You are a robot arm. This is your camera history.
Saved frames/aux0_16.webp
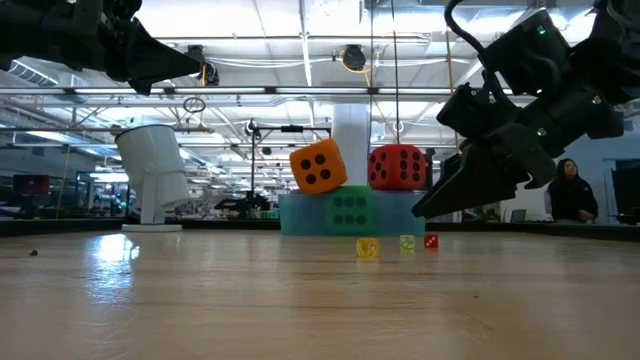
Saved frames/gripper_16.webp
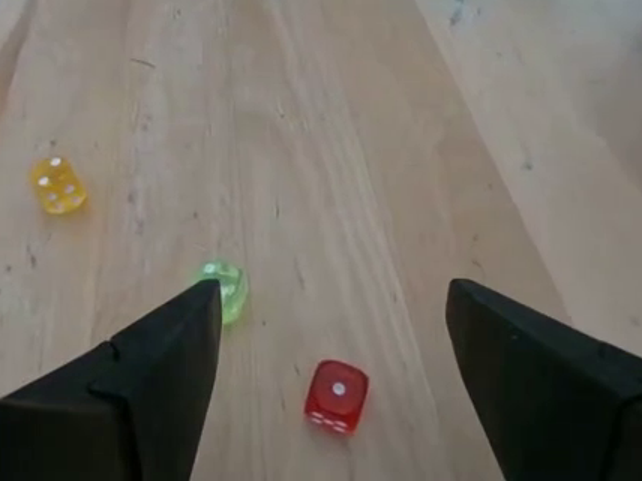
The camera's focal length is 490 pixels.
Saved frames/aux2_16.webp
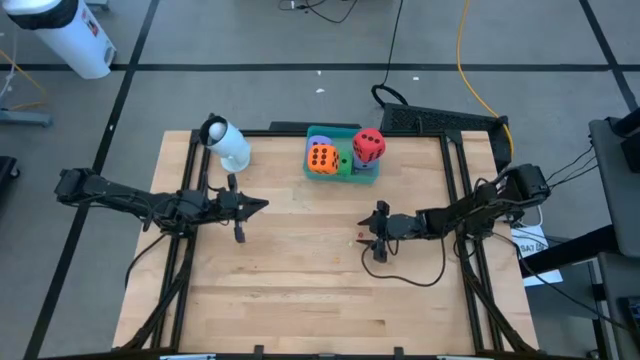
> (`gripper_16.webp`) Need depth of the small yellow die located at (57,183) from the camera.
approximately 0.156 m
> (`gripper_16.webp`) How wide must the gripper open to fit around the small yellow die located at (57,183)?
approximately 0.014 m
